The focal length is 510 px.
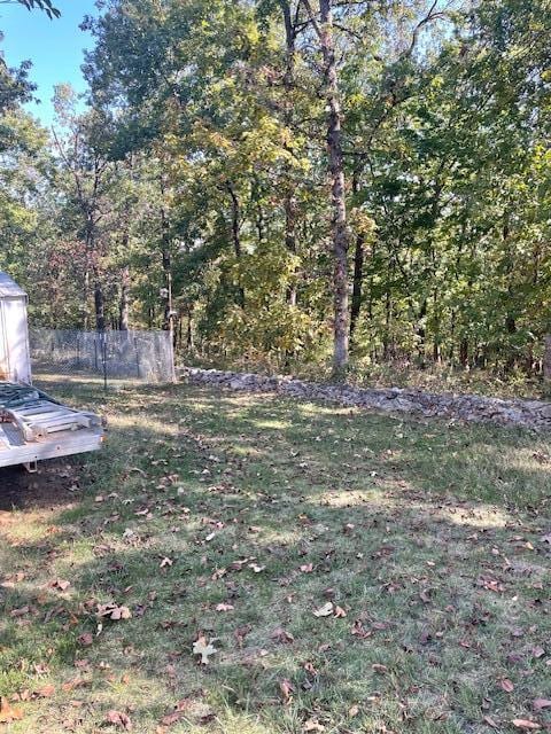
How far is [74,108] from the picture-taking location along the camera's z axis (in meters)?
21.1

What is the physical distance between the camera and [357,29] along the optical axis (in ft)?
36.2

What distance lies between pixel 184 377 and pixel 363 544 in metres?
9.44

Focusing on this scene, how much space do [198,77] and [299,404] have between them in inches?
452

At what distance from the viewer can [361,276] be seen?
15.5 meters

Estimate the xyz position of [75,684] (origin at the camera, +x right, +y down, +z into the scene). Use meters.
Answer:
(-0.99, 1.57, 2.50)

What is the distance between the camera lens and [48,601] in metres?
3.21

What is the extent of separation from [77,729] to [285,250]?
11.5 m

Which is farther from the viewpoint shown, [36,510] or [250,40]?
[250,40]

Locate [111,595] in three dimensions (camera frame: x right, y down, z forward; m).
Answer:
(-1.06, 1.48, 3.27)

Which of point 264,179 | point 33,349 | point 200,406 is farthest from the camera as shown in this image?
point 33,349

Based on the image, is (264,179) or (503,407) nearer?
(503,407)

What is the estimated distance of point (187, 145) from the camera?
1278 centimetres

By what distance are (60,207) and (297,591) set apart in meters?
25.9

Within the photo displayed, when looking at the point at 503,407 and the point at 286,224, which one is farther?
the point at 286,224

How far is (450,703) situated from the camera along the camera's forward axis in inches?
91.2

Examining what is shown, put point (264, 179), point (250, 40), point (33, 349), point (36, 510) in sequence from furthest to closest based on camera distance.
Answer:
point (33, 349) > point (264, 179) > point (250, 40) > point (36, 510)

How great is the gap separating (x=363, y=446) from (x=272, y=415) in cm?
222

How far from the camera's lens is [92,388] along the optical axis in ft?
37.6

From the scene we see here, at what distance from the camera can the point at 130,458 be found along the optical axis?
590cm

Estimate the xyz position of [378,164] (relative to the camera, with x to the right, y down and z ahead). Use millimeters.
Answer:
(2901, -5720, 14273)

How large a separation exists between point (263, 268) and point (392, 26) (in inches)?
241

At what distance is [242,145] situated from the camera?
36.0 feet
